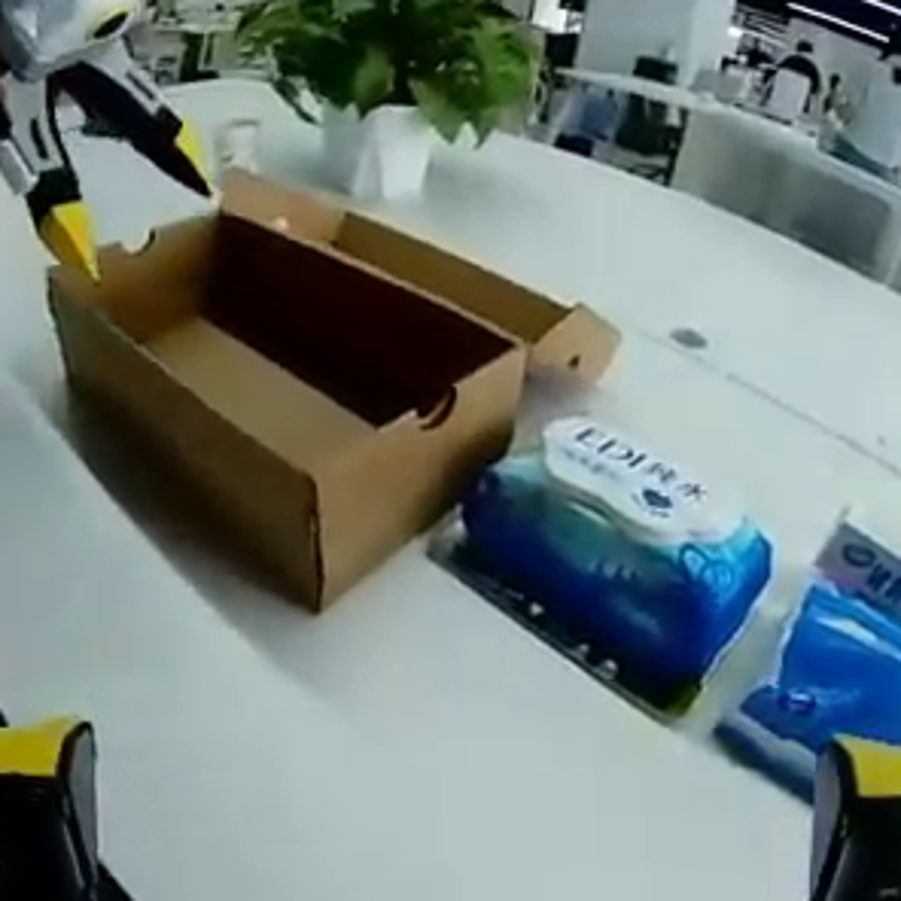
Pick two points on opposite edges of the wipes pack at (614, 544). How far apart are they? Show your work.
Actual size ≈ 10.2 cm
Opposite edges: (553, 637), (668, 464)
Apparent size = √((668 - 553)² + (637 - 464)²) = 208 px
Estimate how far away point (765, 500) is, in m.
0.409
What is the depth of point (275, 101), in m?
1.332
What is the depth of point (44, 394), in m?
0.395
